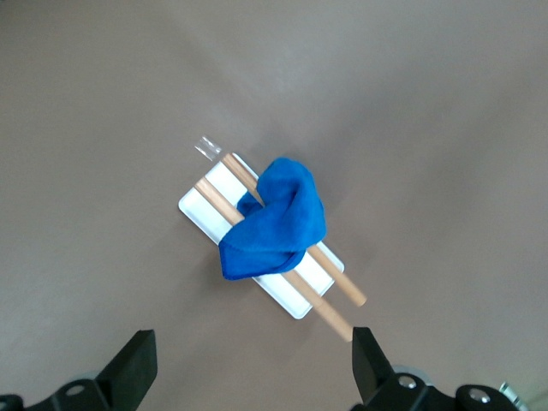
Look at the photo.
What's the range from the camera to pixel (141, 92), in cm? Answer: 43 centimeters
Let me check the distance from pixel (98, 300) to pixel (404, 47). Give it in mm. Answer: 583 millimeters
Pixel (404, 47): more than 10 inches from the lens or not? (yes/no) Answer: yes
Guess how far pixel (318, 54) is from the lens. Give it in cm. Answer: 49 centimeters
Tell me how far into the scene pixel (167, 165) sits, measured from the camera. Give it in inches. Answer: 17 inches
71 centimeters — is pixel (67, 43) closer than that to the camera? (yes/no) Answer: yes
